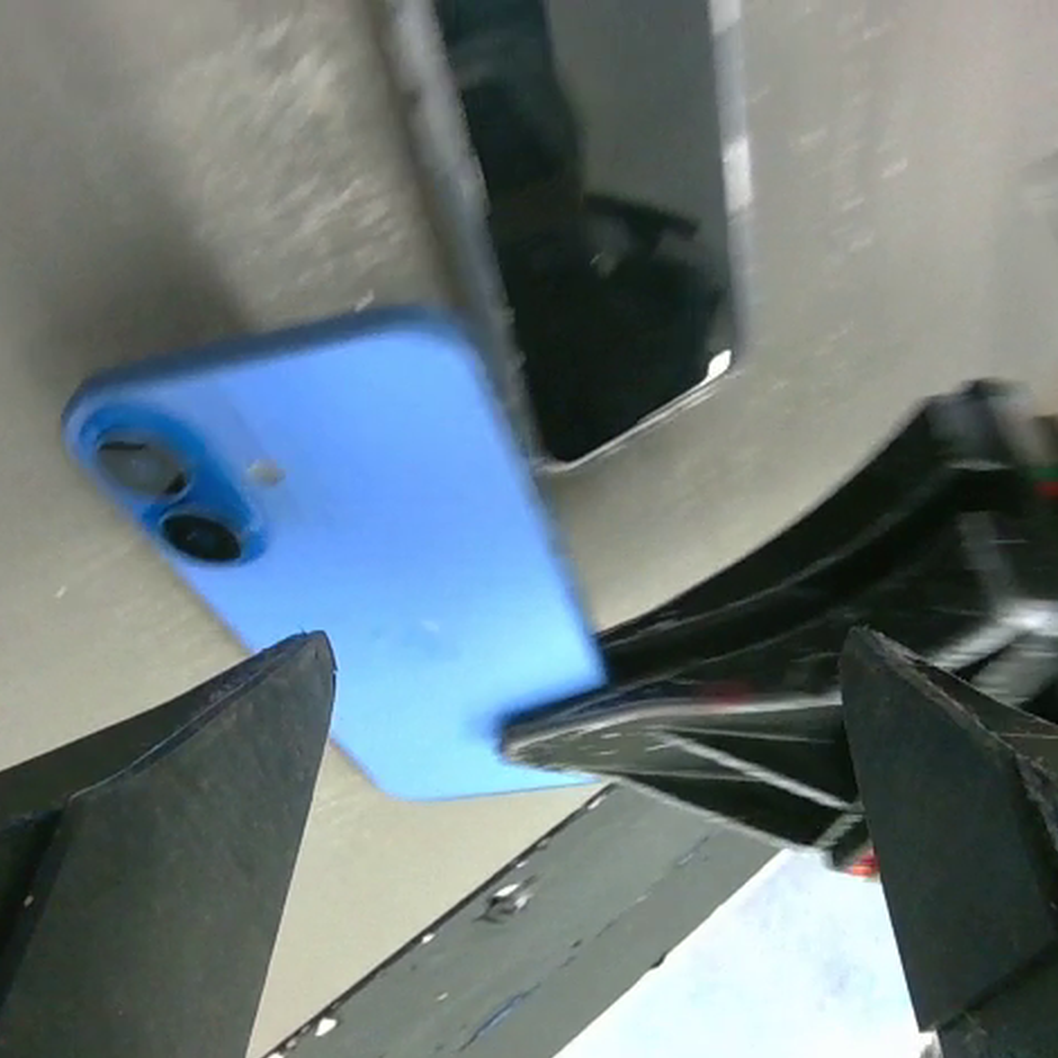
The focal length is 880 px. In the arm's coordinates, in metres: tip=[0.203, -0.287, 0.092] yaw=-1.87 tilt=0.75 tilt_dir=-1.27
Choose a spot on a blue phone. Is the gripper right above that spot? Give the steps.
Blue phone: pixel (327, 473)
Where the gripper would land: (501, 593)
Offset right in the picture ≈ -0.027 m
Offset up in the picture ≈ 0.029 m
Picture right, in the arm's axes = (cos(yaw), sin(yaw)) = (cos(-1.87), sin(-1.87)) = (-0.295, -0.956)
Picture up, in the arm's axes = (-sin(yaw), cos(yaw)) = (0.956, -0.295)
Move = offset right × picture right + offset up × picture up = -0.027 × (-0.295, -0.956) + 0.029 × (0.956, -0.295) = (0.036, 0.017) m
Goal = tip + move = (0.203, -0.287) + (0.036, 0.017) = (0.239, -0.270) m
Length of the move = √(0.036² + 0.017²) = 0.040 m
Lined up (within 0.02 m)? 0.040 ≥ 0.02, so no
